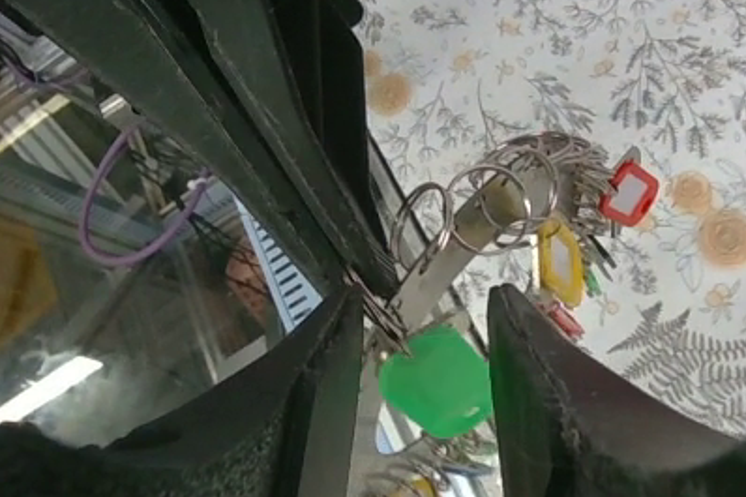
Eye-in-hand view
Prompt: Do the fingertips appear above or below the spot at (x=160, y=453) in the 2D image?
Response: In the 2D image, the fingertips are above the spot at (x=160, y=453).

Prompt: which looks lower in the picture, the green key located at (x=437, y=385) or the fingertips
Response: The green key located at (x=437, y=385) is lower in the picture.

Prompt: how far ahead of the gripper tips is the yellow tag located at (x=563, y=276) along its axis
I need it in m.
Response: Approximately 0.033 m.

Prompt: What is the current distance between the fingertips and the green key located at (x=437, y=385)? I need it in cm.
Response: It's 3.8 cm.

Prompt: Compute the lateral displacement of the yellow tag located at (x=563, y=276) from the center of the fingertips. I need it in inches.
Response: That's 1.5 in right.

